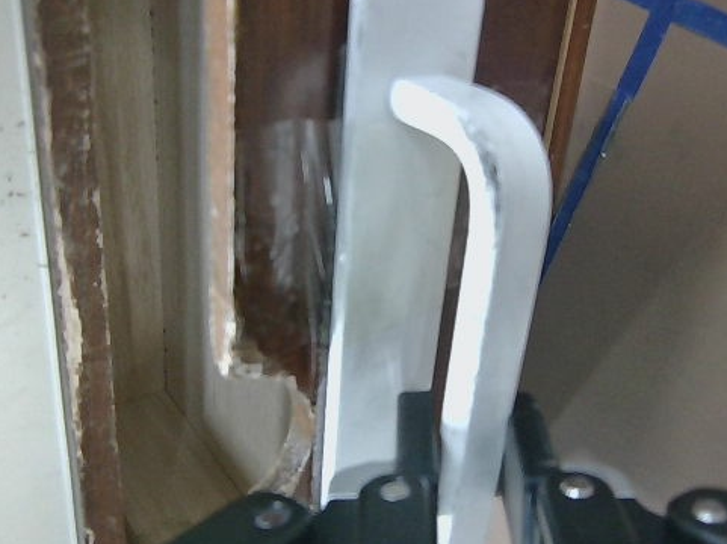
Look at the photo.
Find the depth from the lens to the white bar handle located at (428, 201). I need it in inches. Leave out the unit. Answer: 5.6
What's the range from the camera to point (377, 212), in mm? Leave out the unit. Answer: 137
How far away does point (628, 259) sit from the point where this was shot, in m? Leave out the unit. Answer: 0.287
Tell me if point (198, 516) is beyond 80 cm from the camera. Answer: no
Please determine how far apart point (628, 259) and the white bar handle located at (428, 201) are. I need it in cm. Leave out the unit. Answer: 17.5
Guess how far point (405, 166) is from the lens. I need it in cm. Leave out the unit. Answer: 13.5
